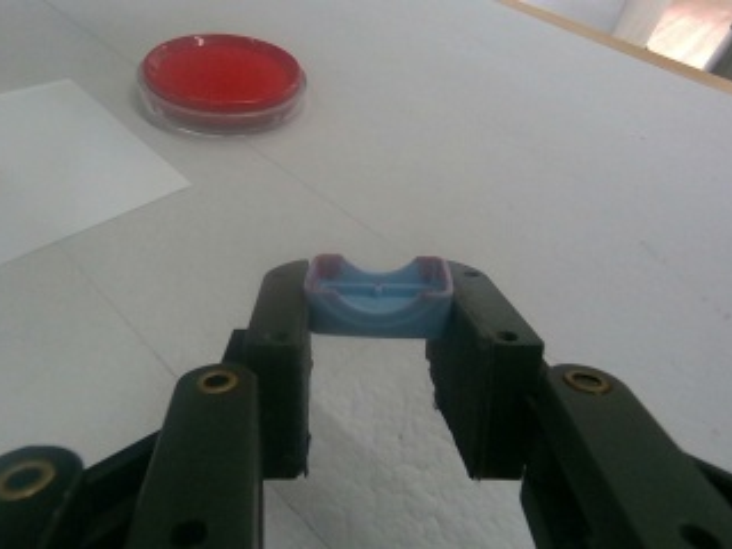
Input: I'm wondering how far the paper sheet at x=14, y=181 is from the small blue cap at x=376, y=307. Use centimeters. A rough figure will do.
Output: ~17 centimeters
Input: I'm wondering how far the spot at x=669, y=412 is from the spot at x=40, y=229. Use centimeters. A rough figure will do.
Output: ~21 centimeters
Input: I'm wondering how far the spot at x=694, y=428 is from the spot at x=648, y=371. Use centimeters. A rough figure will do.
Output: ~2 centimeters
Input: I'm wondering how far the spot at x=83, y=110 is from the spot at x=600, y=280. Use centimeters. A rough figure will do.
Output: ~23 centimeters
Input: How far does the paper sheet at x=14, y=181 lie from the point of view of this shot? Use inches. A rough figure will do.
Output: ~7 inches
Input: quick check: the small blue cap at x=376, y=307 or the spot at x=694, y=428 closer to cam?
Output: the small blue cap at x=376, y=307
